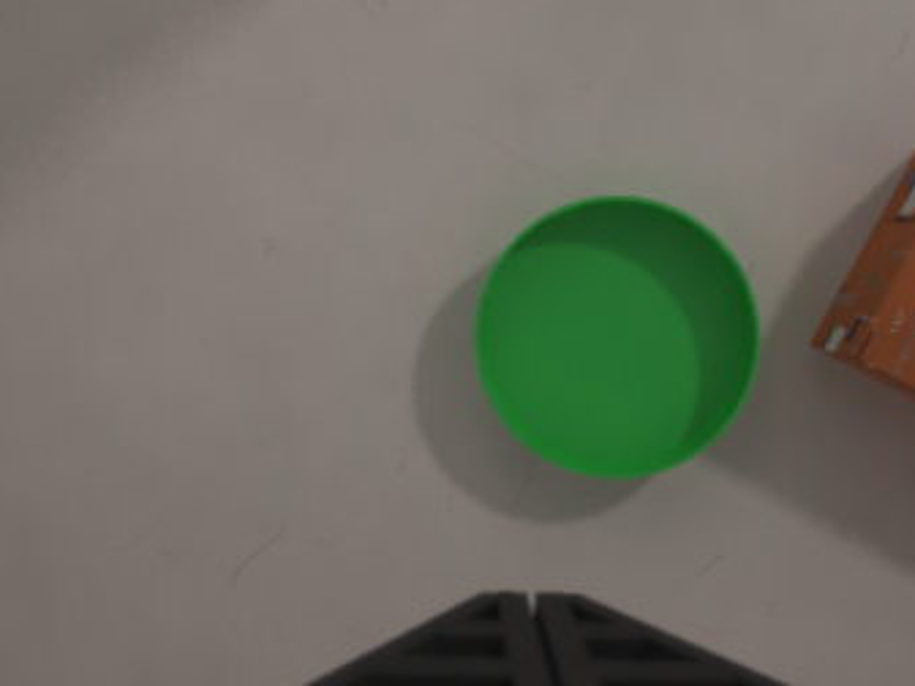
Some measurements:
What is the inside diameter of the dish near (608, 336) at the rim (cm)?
Roughly 8.5 centimeters.
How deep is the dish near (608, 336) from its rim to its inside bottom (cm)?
Roughly 1.9 centimeters.
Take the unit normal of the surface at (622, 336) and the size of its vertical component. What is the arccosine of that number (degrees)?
Roughly 0°.
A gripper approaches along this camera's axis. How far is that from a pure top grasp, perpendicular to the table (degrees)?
Roughly 6°.
